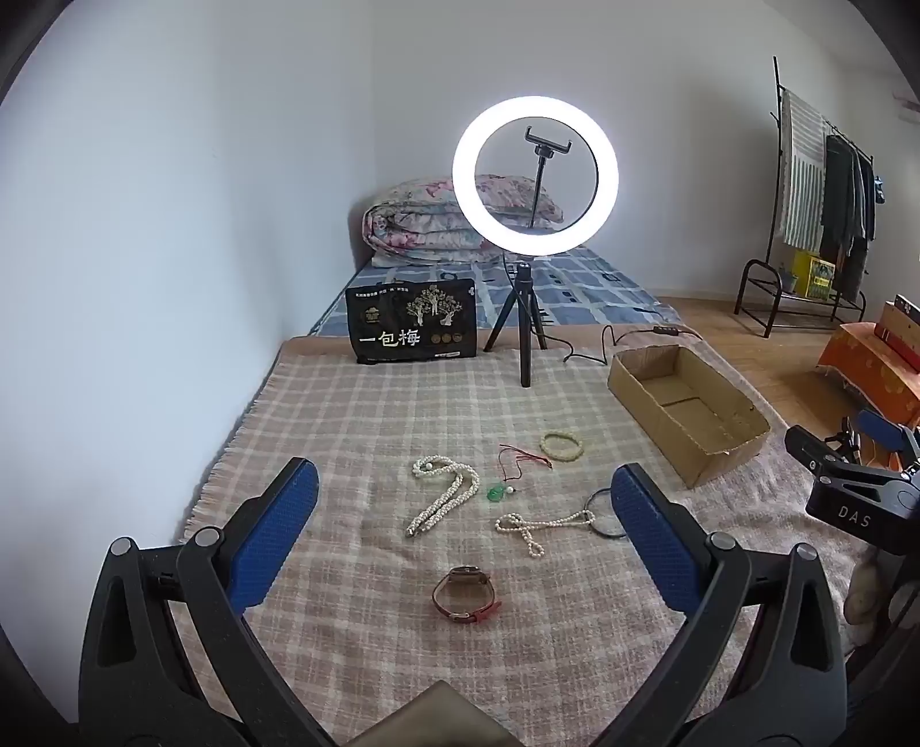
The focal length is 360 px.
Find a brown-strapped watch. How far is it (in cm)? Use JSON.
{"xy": [464, 593], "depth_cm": 28.9}
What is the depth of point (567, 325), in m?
0.776
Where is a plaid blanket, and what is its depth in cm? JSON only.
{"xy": [357, 437], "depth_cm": 47.8}
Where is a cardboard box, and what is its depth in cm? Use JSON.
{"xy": [685, 403], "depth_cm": 51.2}
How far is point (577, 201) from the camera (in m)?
1.608
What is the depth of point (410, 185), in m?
1.164
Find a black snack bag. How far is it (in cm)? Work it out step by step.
Position in the image: (411, 322)
Endpoints: (347, 325), (475, 317)
Apparent span = √((475 - 347)² + (325 - 317)²) = 128 px
True span ≈ 23.5 cm
Distance from the camera = focal length × true span / apparent span = 360 × 23.5 / 128 = 66.1 cm
